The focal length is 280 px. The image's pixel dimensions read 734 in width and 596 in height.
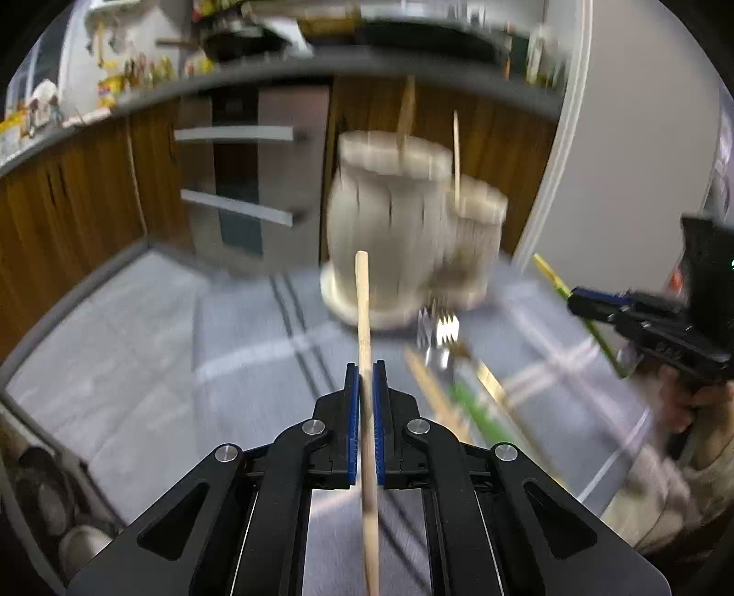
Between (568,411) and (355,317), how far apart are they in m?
0.223

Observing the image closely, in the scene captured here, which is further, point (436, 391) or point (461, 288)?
point (461, 288)

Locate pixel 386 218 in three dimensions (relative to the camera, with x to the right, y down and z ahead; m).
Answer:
(0.013, -0.056, 0.181)

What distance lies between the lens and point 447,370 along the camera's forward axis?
0.233 m

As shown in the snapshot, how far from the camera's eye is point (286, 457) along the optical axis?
0.063 m

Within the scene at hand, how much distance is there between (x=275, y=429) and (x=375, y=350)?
4.25 inches

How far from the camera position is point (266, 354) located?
0.717 ft

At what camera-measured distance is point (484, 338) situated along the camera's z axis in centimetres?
26.9

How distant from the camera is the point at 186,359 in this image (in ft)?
2.464

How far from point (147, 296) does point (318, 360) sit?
1.112m

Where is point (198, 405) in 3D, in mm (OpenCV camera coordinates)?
(-126, 77, 174)

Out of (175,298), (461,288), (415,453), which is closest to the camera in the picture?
(415,453)

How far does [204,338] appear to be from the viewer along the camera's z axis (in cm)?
22.1

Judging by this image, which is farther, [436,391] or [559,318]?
[559,318]

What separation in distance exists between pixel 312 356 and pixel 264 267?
69.8 centimetres

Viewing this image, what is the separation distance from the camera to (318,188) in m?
0.606

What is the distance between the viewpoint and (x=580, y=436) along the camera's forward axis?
0.599ft

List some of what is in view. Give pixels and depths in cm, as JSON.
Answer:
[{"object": "grey countertop", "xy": [285, 69], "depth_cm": 42.2}]
